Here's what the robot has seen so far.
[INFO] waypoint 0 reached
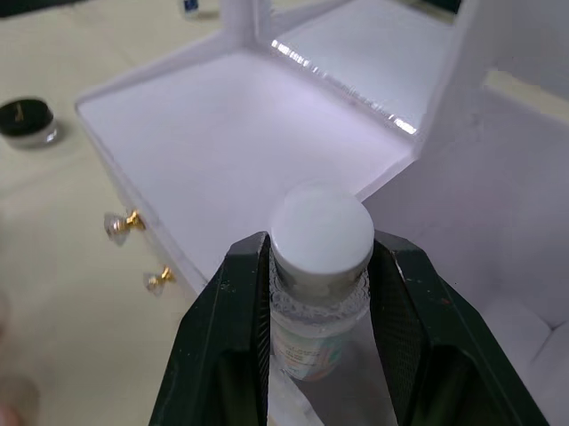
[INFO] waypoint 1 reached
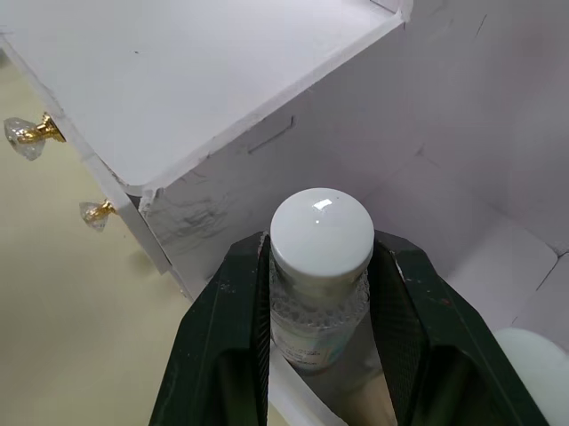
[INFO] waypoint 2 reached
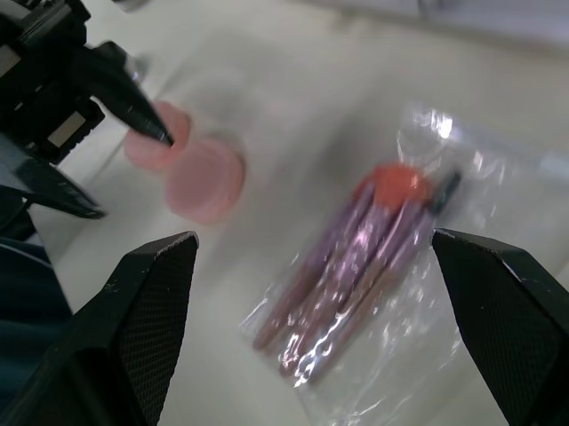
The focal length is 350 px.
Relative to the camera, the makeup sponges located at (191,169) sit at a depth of 24.0 centimeters.
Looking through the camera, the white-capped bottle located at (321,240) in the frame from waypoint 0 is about 7.9 centimeters away.
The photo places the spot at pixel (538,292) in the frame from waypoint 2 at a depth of 6.4 centimeters.
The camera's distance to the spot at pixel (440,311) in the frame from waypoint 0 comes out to 6.2 centimeters.
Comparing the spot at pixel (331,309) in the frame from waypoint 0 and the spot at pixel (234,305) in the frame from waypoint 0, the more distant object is the spot at pixel (331,309) in the frame from waypoint 0.
